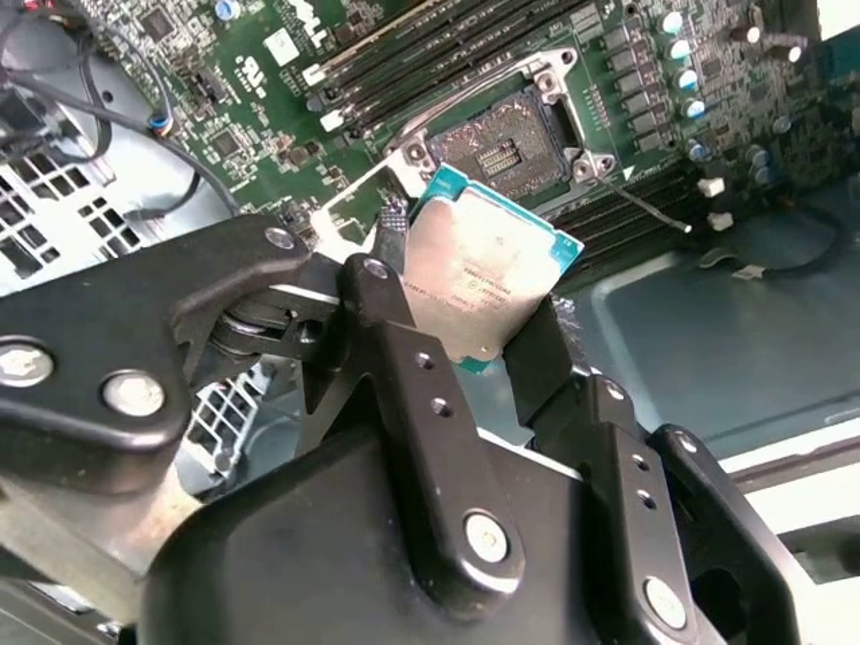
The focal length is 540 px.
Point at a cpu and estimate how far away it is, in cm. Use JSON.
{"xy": [483, 285], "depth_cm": 14.5}
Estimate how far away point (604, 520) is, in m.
0.080
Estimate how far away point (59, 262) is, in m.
0.256
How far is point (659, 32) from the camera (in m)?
0.238
